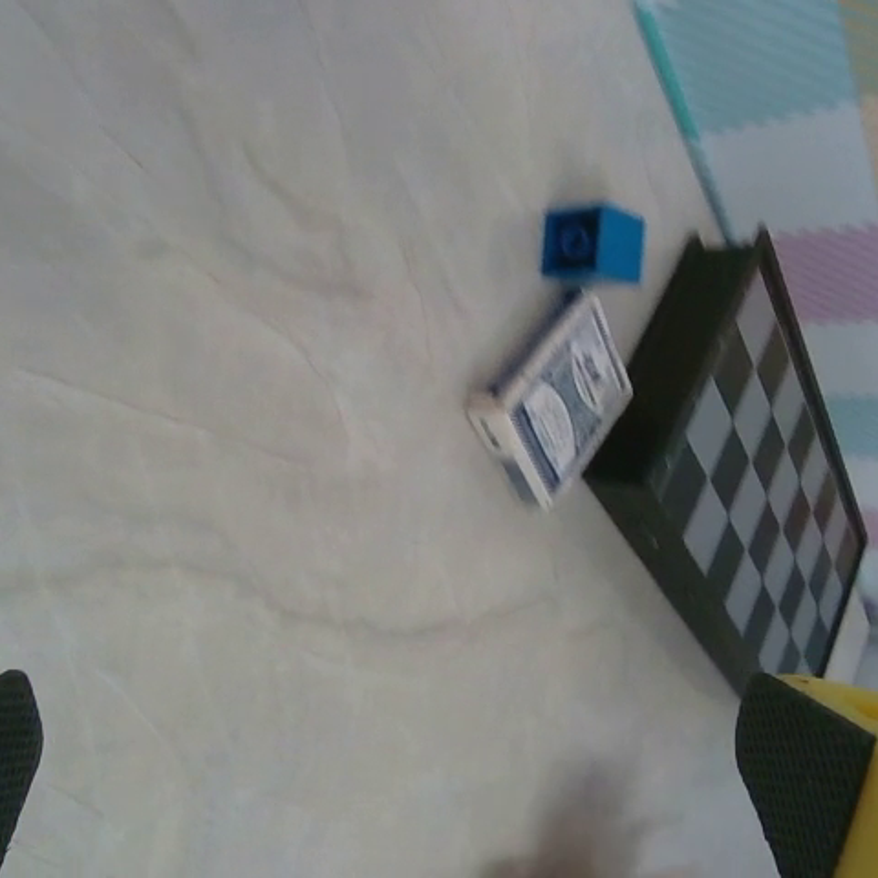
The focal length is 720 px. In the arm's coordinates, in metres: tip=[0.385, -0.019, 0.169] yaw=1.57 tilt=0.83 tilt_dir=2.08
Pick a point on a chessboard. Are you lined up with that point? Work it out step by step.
Chessboard: pixel (717, 474)
Where the gripper would land if lowered straight down: (16, 536)
Error right in the image ≈ 0.352 m
Error up in the image ≈ -0.013 m (measured in the arm's xy plane; from this camera angle, the point appears above the landing spot)
Image right, in the arm's axes = (cos(yaw), sin(yaw)) = (cos(1.57), sin(1.57)) = (0.001, 1.000)
Image up, in the arm's axes = (-sin(yaw), cos(yaw)) = (-1.000, 0.001)
Move = error right · image right + error up · image up = 0.352 · (0.001, 1.000) + (-0.013) · (-1.000, 0.001) = (0.013, 0.352) m
Target = tip + move = (0.385, -0.019) + (0.013, 0.352) = (0.398, 0.333) m
Distance to move = √(0.013² + 0.352²) = 0.352 m
Lined up (within 0.02 m)? 0.352 ≥ 0.02, so no
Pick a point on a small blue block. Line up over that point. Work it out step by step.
Small blue block: pixel (593, 242)
Where the gripper would land if lowered straight down: (16, 536)
Error right in the image ≈ 0.242 m
Error up in the image ≈ 0.105 m
Image right, in the arm's axes = (cos(yaw), sin(yaw)) = (cos(1.57), sin(1.57)) = (0.001, 1.000)
Image up, in the arm's axes = (-sin(yaw), cos(yaw)) = (-1.000, 0.001)
Move = error right · image right + error up · image up = 0.242 · (0.001, 1.000) + 0.105 · (-1.000, 0.001) = (-0.105, 0.242) m
Target = tip + move = (0.385, -0.019) + (-0.105, 0.242) = (0.280, 0.223) m
Distance to move = √((-0.105)² + 0.242²) = 0.264 m
Already lined up (within 0.02 m)? 0.264 ≥ 0.02, so no
